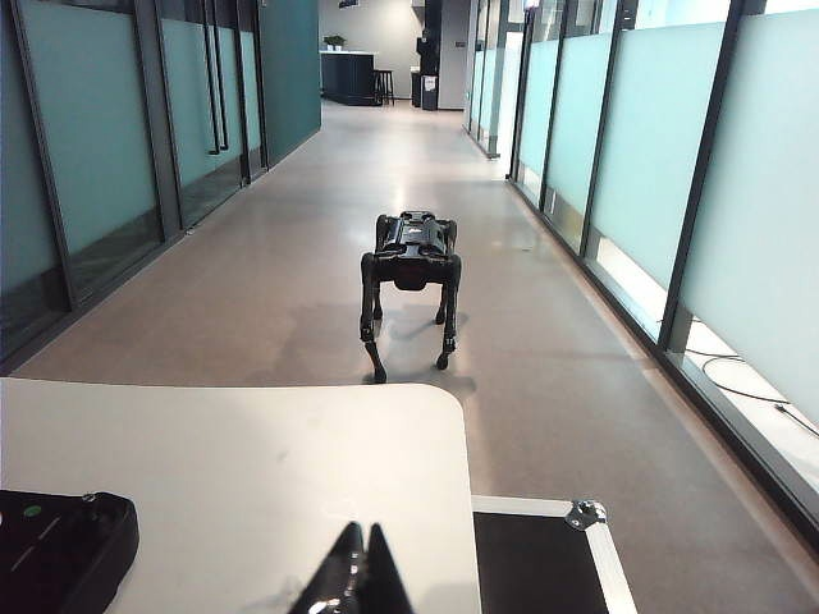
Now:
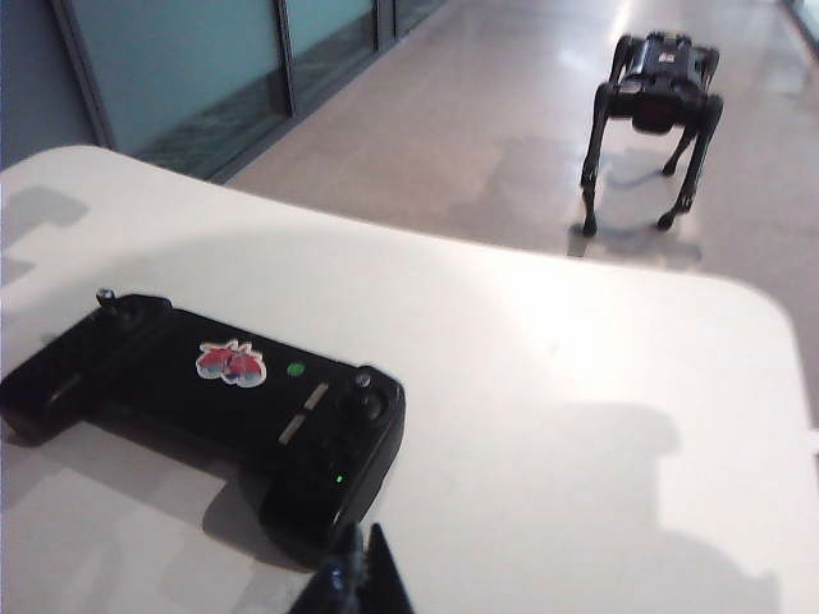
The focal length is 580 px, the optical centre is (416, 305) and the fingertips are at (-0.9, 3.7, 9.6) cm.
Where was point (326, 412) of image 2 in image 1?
[56, 535]
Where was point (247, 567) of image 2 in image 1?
out of view
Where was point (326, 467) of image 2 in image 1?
[53, 576]
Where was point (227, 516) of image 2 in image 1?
out of view
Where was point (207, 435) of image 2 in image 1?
out of view
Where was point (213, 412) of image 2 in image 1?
out of view
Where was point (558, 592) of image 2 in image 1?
out of view
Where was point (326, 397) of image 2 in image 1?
[58, 525]
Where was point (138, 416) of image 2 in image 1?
out of view
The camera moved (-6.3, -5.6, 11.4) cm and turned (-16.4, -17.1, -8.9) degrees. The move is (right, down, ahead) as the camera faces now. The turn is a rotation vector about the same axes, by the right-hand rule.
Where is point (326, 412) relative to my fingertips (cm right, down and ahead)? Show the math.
Match in image 1: (56, 535)
Lens distortion: small
Corrected for the turn = (56, 535) rotated by (16.4, 17.1, 8.9) degrees = (262, 306)
Disparity in y = 306 - 412 = -106 px
Pixels from centre = 306 - 305 = 1 px
Depth = (focal length × move down - pixels from centre × move ahead) / disparity = (580 × (-5.6) - 1 × 11.4) / (-106) = (-3248 - 11.4) / (-106) = -3259.4 / (-106) = 30.7 cm
Right of the camera = (x - centre x) × depth / focal length = (326 - 416) × 30.7 / 580 = -4.8 cm
Down from the camera = (y - centre y) × depth / focal length = (412 - 305) × 30.7 / 580 = 5.7 cm
Offset = (right, down, depth) - fingertips = (-4.8, 5.7, 30.7) - (-0.9, 3.7, 9.6) = (-3.9, 2.0, 21.1) cm
Between the fingers? no
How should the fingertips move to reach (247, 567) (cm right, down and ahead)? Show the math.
Match in image 1: out of view, so can't triangulate
Depth by eye ≈ 28.3 cm
Right of the camera = (x - centre x) × depth / focal length = (247 - 416) × 28.3 / 580 = -8.2 cm
Down from the camera = (y - centre y) × depth / focal length = (567 - 305) × 28.3 / 580 = 12.8 cm
Offset = (right, down, depth) - fingertips = (-8.2, 12.8, 28.3) - (-0.9, 3.7, 9.6) = (-7.3, 9.1, 18.7) cm
Between the fingers? no
